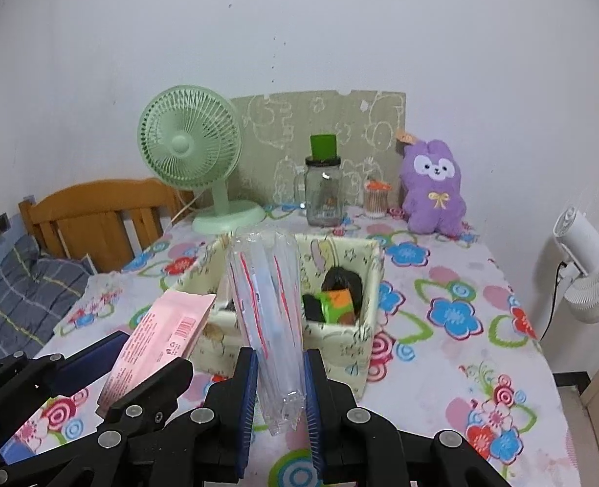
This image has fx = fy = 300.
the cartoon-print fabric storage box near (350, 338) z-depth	0.215 metres
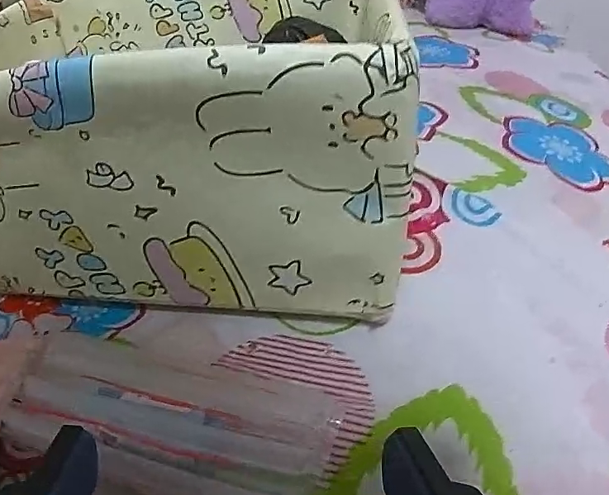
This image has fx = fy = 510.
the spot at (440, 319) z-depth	0.180 metres
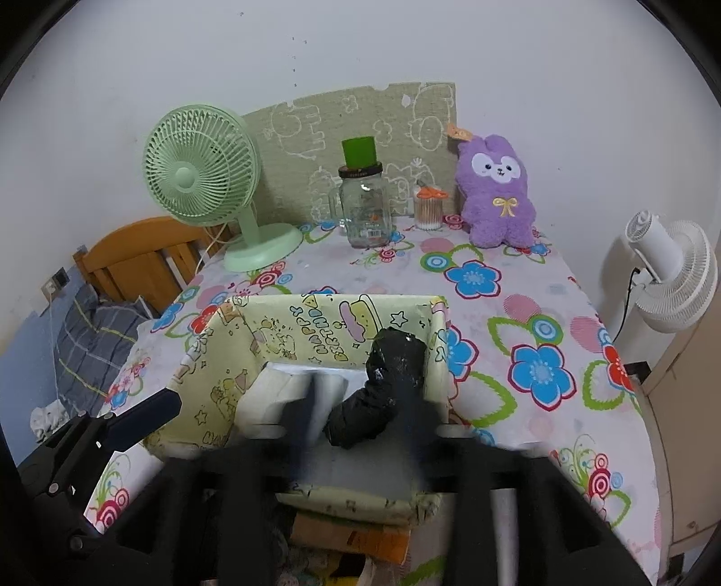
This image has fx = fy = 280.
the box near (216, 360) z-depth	0.221 metres
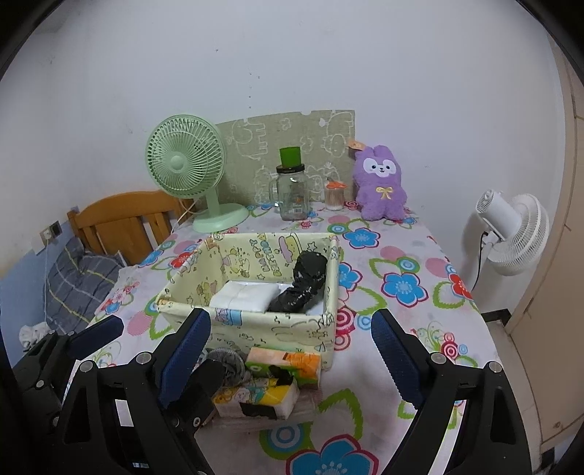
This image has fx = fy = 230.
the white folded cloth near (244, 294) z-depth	0.312 metres
